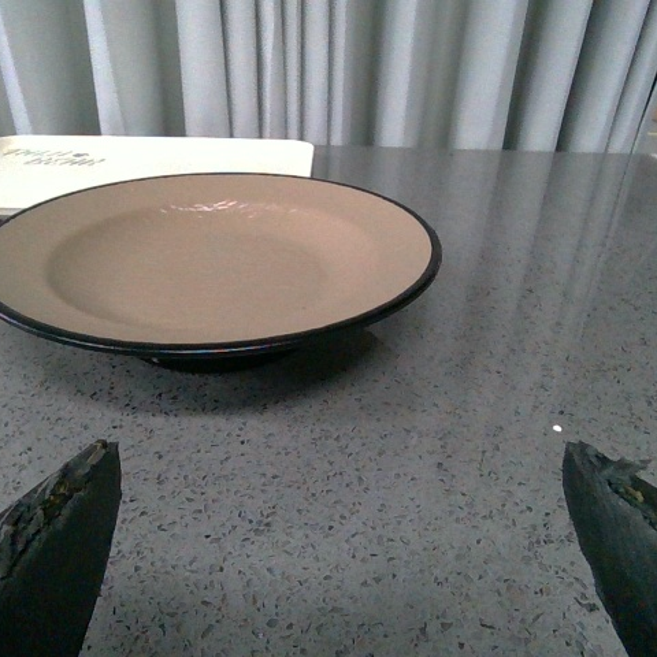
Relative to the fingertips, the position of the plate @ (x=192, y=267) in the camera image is higher.
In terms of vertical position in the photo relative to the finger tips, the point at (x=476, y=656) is further down.
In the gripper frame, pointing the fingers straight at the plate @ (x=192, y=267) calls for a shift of 61 millimeters left and 52 millimeters down.
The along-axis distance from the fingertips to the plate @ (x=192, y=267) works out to 212 millimeters.
